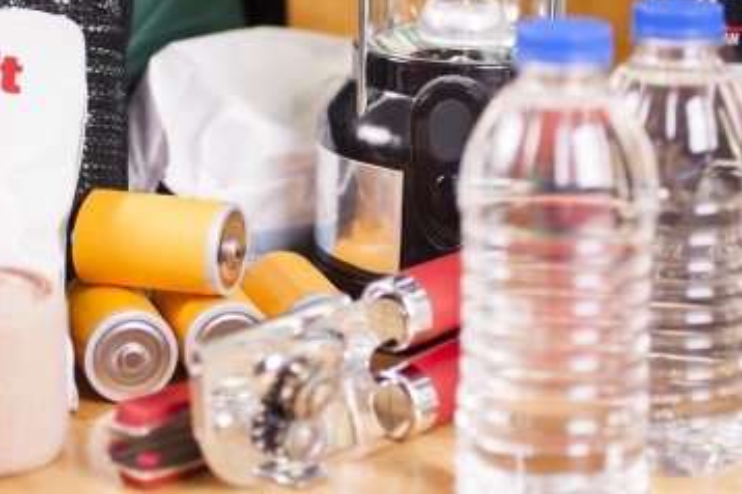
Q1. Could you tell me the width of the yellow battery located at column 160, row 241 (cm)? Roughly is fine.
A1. 3 centimeters

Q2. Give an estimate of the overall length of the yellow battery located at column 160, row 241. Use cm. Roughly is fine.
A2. 6 centimeters

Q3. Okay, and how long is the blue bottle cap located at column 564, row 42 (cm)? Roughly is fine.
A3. 3 centimeters

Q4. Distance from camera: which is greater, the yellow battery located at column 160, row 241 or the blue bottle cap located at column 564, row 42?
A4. the yellow battery

